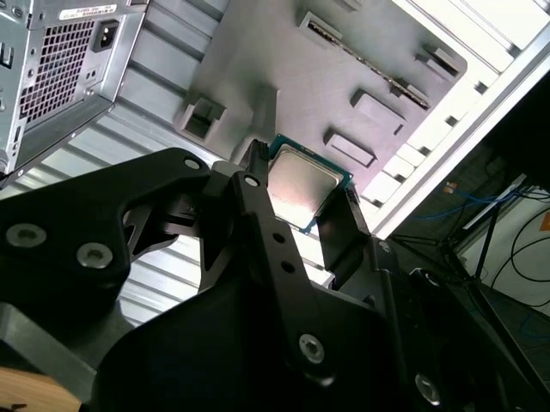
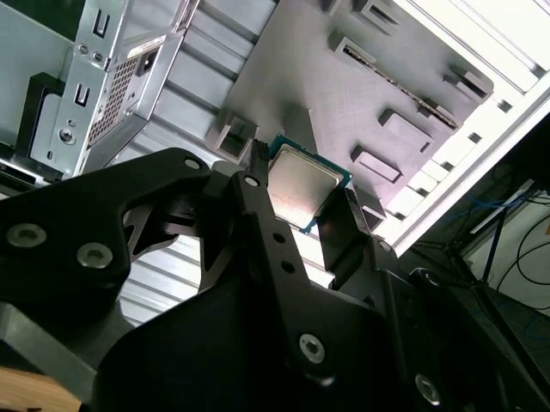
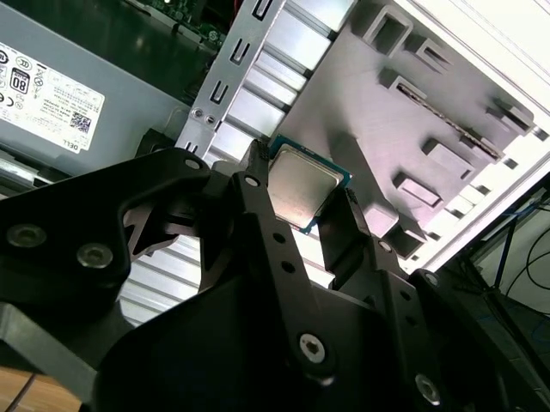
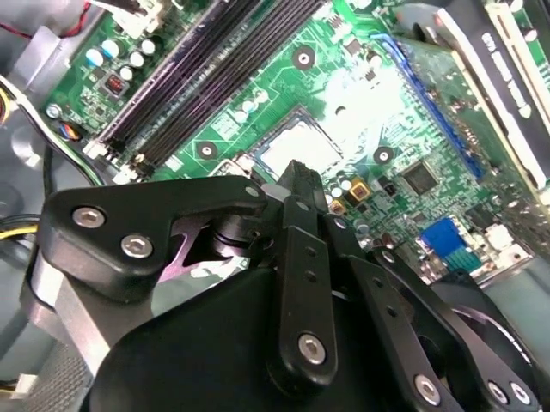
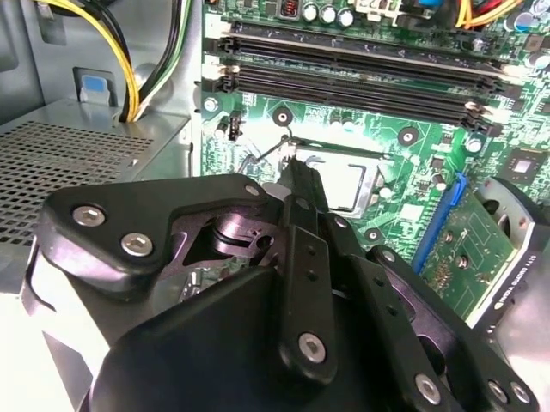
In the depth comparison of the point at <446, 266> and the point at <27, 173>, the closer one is the point at <27, 173>.
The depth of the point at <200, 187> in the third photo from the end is one hundred eight millimetres.
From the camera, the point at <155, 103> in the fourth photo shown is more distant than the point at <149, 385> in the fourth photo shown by one hundred twenty-nine millimetres.
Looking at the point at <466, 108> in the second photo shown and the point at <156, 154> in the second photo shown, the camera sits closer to the point at <156, 154> in the second photo shown.
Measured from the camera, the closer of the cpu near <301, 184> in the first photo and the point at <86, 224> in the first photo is the point at <86, 224> in the first photo.
